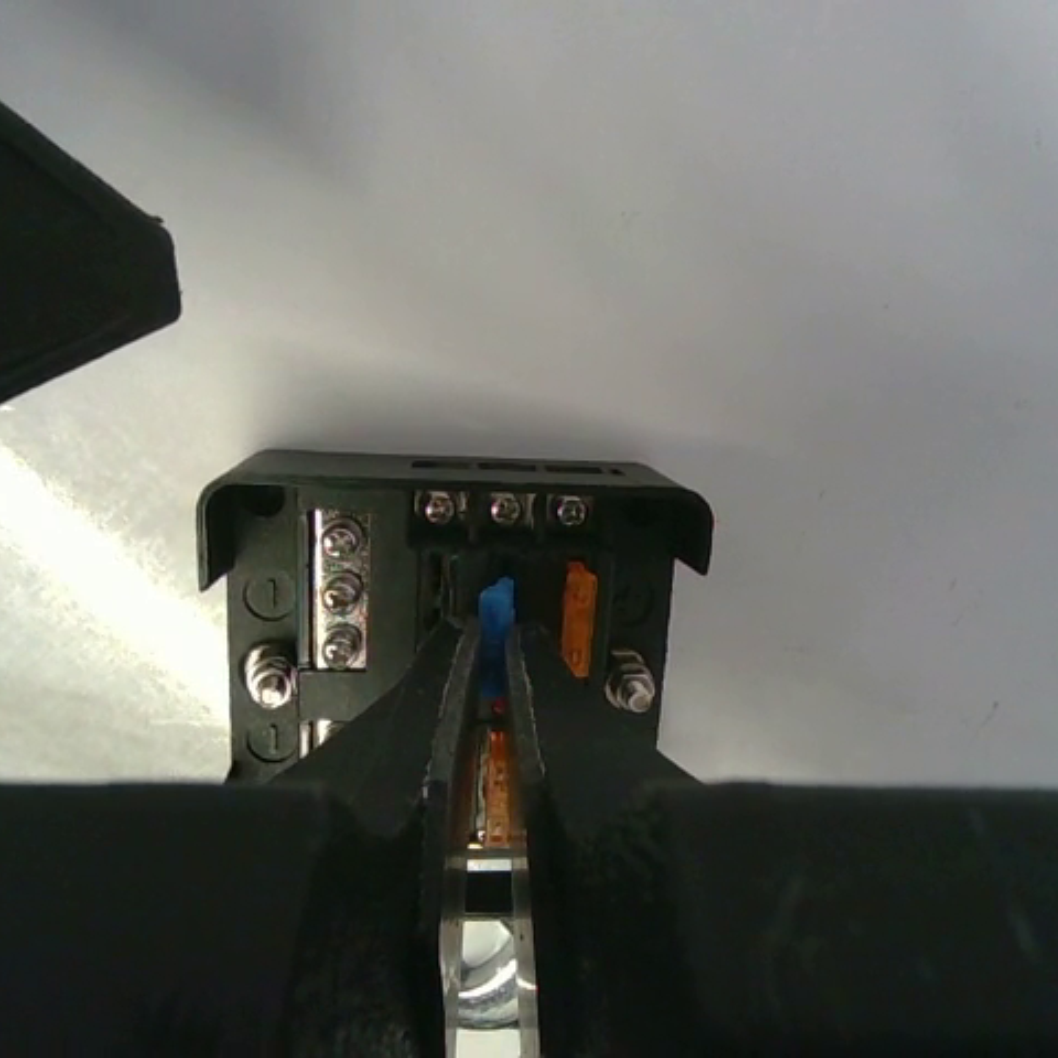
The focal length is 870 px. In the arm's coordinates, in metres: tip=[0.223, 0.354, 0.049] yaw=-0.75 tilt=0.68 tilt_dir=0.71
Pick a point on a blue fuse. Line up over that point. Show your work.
Blue fuse: at (497, 600)
Spot straight below the gripper: (467, 589)
Error right in the picture ≈ 0.004 m
Error up in the picture ≈ 0.008 m
Picture right, in the arm's axes = (cos(yaw), sin(yaw)) = (cos(-0.75), sin(-0.75)) = (0.732, -0.682)
Picture up, in the arm's axes = (-sin(yaw), cos(yaw)) = (0.682, 0.732)
Move = error right * picture right + error up * picture up = 0.004 * (0.732, -0.682) + 0.008 * (0.682, 0.732) = (0.008, 0.003) m
New position = tip + move = (0.223, 0.354) + (0.008, 0.003) = (0.231, 0.357) m
Length of the move = sqrt(0.008^2 + 0.003^2) = 0.009 m
Lined up to begin with (within 0.02 m)? 0.009 < 0.02, so yes
